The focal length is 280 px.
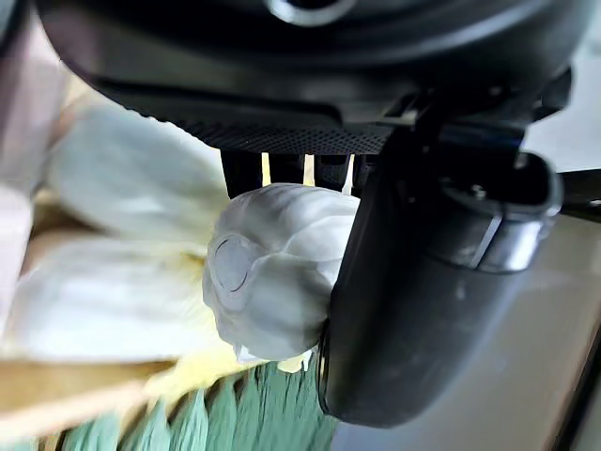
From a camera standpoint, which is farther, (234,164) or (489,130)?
(234,164)

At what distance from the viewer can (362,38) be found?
41mm

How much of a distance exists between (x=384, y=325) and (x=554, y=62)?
51 mm

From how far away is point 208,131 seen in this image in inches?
2.69

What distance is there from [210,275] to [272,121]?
6.5 cm

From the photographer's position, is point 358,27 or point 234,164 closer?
point 358,27

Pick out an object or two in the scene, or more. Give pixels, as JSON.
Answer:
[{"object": "cabbage", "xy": [278, 267]}]

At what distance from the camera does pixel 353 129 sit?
0.063 metres

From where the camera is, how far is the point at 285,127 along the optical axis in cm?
6.3

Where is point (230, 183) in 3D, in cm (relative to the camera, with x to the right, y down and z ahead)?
(-3.8, -2.5, 12.7)

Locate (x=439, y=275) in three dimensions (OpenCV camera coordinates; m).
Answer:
(0.020, 0.006, 0.046)

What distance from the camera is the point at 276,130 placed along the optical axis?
66 mm

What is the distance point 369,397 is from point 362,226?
0.043 meters

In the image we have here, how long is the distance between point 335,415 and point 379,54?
0.087 meters

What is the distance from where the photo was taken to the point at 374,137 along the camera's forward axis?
0.068 m

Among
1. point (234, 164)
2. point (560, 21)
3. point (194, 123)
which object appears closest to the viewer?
point (560, 21)

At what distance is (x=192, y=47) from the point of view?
4.2 cm

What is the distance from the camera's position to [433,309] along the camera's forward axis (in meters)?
0.049
